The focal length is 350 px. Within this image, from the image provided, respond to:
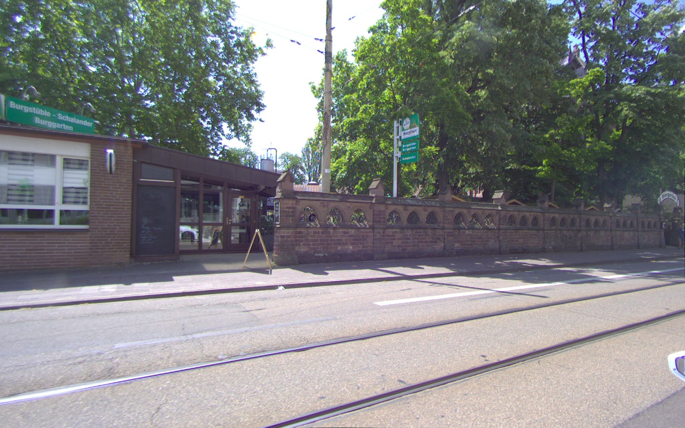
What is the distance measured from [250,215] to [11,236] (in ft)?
21.2

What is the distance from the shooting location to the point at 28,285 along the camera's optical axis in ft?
22.5

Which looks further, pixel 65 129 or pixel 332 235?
pixel 332 235

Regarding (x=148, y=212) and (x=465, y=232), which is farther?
(x=465, y=232)

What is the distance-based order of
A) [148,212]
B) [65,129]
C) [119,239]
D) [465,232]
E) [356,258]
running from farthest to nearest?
[465,232] → [356,258] → [148,212] → [119,239] → [65,129]

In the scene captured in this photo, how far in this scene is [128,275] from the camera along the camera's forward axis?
26.7 ft

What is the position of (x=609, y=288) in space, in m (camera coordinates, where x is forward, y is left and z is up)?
(8.25, -6.21, -1.63)

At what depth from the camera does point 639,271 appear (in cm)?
1164

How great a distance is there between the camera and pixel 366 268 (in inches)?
410

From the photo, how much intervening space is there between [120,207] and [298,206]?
4961 millimetres

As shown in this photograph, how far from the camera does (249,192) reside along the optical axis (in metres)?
13.0

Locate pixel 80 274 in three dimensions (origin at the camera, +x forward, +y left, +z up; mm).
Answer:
(8172, 6146, -1283)

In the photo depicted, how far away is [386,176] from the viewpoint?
1554 centimetres

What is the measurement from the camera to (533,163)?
90.9 feet

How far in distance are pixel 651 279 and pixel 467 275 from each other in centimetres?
507

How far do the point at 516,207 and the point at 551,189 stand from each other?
42.8ft

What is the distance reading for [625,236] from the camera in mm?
22764

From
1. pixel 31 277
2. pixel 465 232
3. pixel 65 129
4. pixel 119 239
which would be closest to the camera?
pixel 31 277

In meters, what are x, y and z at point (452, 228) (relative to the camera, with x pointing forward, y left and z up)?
(14.80, -4.55, -0.46)

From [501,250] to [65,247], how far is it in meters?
16.1

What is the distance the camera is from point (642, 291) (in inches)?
310

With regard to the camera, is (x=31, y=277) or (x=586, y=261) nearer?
(x=31, y=277)

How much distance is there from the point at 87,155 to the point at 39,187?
1373 millimetres
